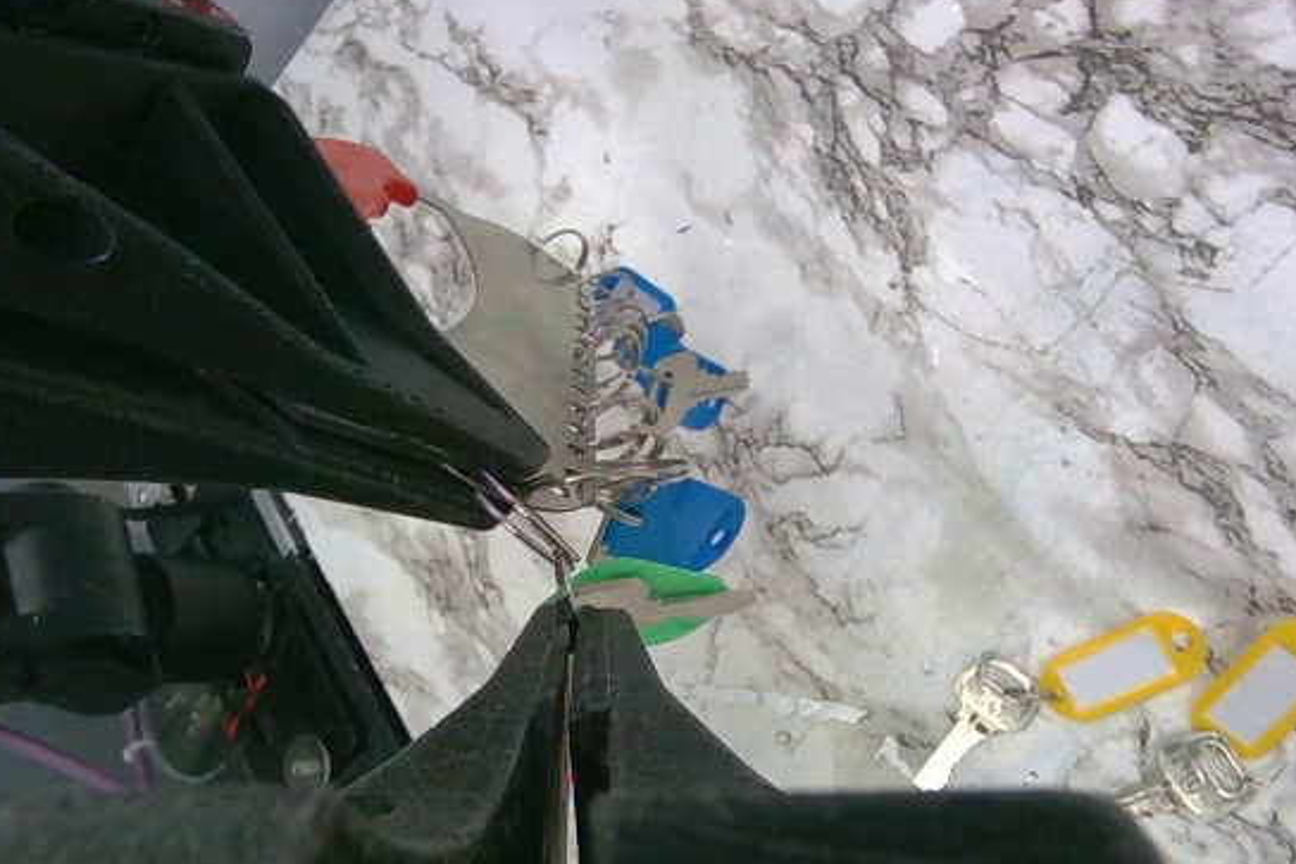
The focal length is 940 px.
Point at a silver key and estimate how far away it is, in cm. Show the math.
Pixel: (1199, 777)
Opposite edges: (1165, 813), (1230, 748)
Size in the image = √((1230 - 1165)² + (813 - 748)²) = 92 px
Physical size ≈ 2.7 cm
Depth = focal length · physical size / size in the image = 940 · 2.7 / 92 = 27.6 cm
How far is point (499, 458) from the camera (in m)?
0.151
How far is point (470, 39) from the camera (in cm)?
45.6
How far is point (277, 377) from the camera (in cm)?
12.5
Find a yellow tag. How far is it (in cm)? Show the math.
Pixel: (1125, 667)
Opposite edges: (1049, 700), (1200, 633)
Size in the image = √((1200 - 1049)² + (700 - 633)²) = 165 px
Physical size ≈ 4.8 cm
Depth = focal length · physical size / size in the image = 940 · 4.8 / 165 = 27.3 cm
